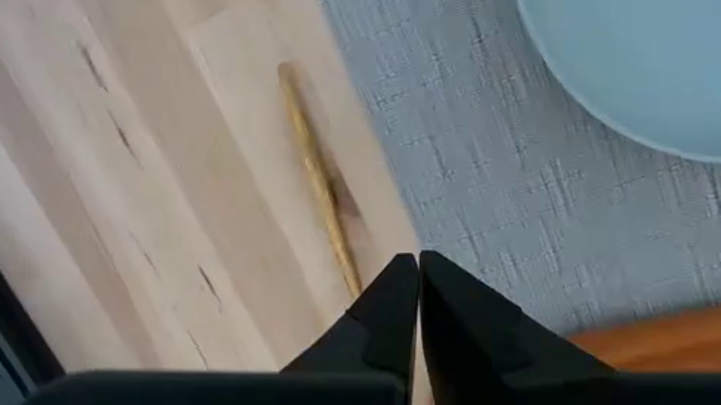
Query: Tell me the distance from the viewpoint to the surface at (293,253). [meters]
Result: Looks like 0.26 m.
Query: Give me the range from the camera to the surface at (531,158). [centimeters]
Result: Looks like 22 cm.
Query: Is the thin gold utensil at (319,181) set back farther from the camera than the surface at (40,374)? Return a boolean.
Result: False
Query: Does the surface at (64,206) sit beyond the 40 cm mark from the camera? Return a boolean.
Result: False
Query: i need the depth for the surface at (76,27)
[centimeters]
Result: I'd say 25 cm.
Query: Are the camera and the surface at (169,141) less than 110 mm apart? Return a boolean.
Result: False
